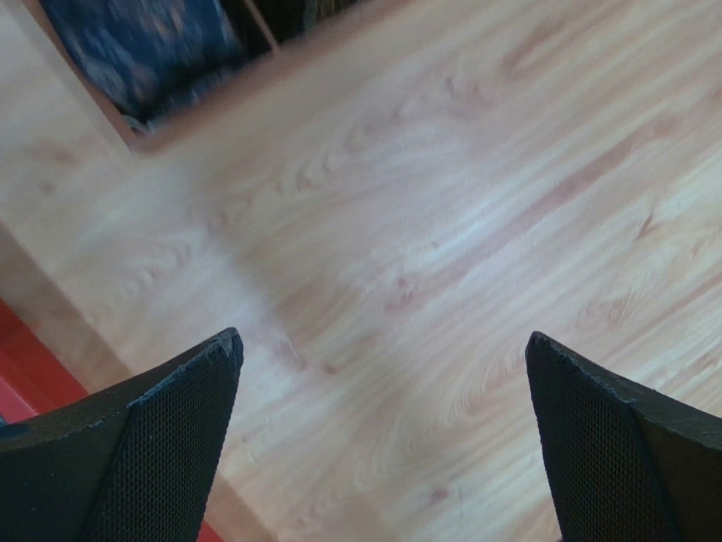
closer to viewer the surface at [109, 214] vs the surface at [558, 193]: the surface at [109, 214]
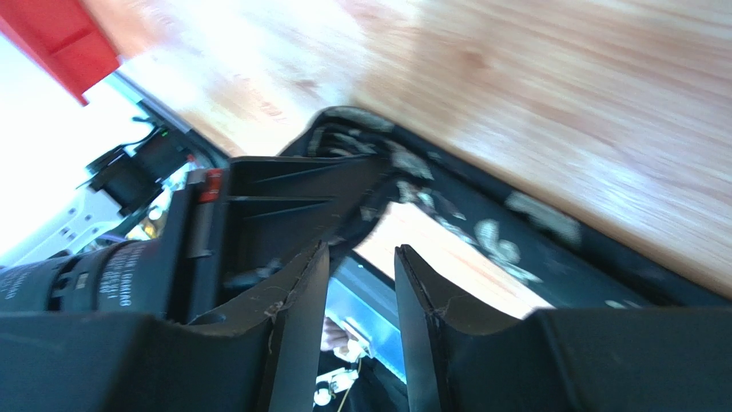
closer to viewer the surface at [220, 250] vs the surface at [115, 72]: the surface at [220, 250]
